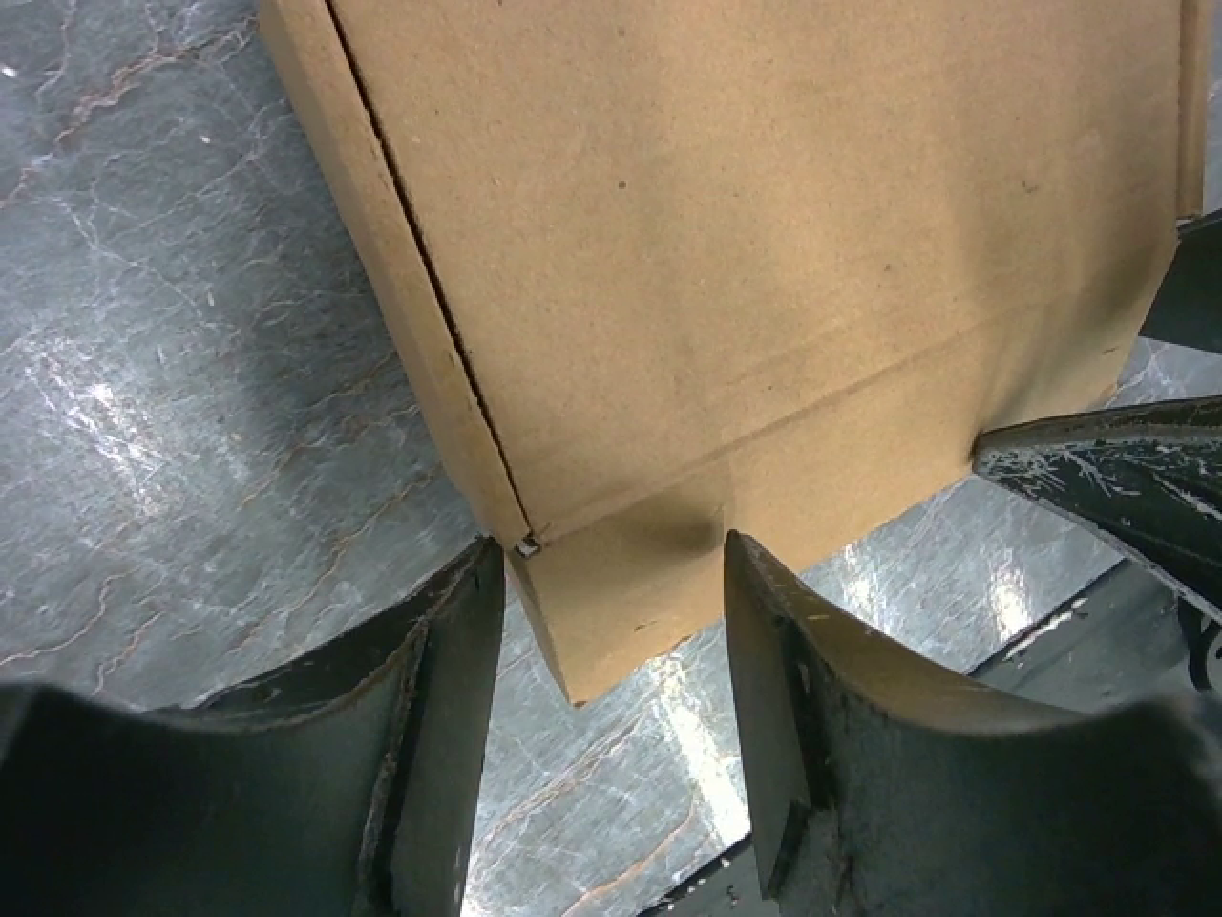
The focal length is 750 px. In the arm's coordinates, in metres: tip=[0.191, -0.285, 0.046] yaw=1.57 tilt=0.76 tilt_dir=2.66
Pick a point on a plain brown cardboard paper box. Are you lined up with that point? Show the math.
Plain brown cardboard paper box: pixel (718, 266)
Going straight down, the gripper lands at: (610, 558)
Error right in the image ≈ 0.014 m
Error up in the image ≈ 0.056 m
Image right, in the arm's axes = (cos(yaw), sin(yaw)) = (cos(1.57), sin(1.57)) = (0.001, 1.000)
Image up, in the arm's axes = (-sin(yaw), cos(yaw)) = (-1.000, 0.001)
Move = error right · image right + error up · image up = 0.014 · (0.001, 1.000) + 0.056 · (-1.000, 0.001) = (-0.056, 0.014) m
New position = tip + move = (0.191, -0.285) + (-0.056, 0.014) = (0.135, -0.271) m
Length of the move = √((-0.056)² + 0.014²) = 0.058 m
Lined up (within 0.02 m)? 0.058 ≥ 0.02, so no
